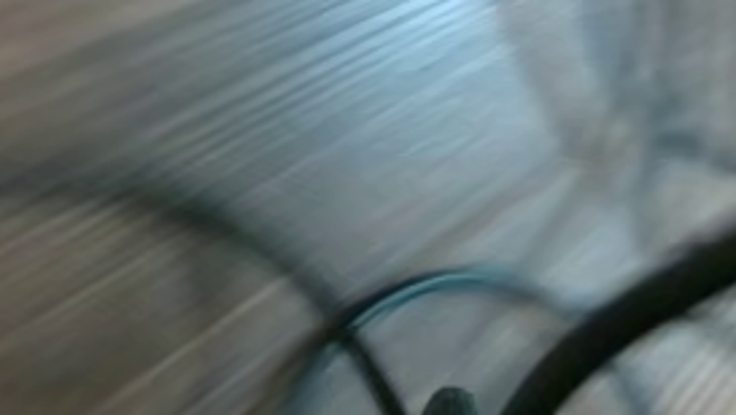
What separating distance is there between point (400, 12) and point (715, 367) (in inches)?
5.08

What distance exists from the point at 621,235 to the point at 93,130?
0.396ft

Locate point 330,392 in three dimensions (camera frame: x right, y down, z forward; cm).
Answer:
(-0.6, 3.0, 15.2)

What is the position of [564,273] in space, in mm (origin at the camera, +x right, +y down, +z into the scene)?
(43, 14, 187)

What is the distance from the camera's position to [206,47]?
5.47 inches

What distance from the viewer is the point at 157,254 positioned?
0.441ft

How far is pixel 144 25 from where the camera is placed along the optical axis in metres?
0.133

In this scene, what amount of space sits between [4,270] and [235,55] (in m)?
0.046

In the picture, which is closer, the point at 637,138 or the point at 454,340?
the point at 454,340

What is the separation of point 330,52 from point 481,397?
0.072 m

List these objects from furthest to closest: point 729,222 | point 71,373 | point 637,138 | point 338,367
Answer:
point 729,222, point 637,138, point 338,367, point 71,373

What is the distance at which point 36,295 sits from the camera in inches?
4.91

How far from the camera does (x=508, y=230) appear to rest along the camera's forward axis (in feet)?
0.581

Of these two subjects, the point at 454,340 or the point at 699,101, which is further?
the point at 699,101

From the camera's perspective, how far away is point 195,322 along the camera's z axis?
0.452 feet

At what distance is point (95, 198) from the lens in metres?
0.129

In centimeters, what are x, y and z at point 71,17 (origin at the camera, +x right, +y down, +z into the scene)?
(-4.1, -2.7, 12.7)

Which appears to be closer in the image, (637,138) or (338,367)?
(338,367)

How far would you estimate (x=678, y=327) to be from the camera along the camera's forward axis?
0.693 ft

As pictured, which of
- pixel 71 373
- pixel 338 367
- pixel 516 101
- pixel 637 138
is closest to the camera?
pixel 71 373

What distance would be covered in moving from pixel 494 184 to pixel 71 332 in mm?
83

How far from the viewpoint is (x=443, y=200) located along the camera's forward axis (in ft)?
0.548

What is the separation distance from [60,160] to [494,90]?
0.085m
